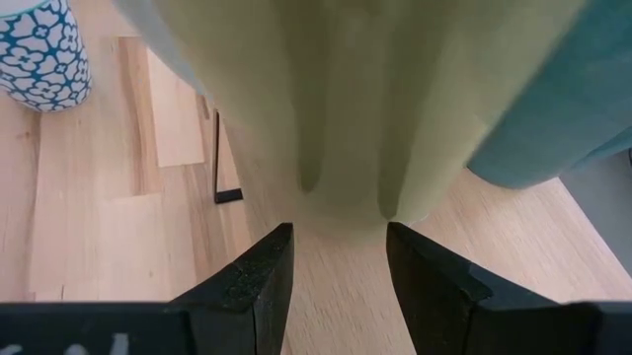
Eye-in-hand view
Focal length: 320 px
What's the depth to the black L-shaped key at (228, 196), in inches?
11.7 in.

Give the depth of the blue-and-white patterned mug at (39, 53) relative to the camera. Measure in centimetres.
23.7 cm.

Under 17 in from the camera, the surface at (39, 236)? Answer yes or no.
Yes.

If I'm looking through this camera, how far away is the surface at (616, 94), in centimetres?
12.6 cm.

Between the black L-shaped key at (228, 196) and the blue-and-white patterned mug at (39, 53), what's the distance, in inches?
7.0 in.

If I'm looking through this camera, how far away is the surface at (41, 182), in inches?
10.3 in.

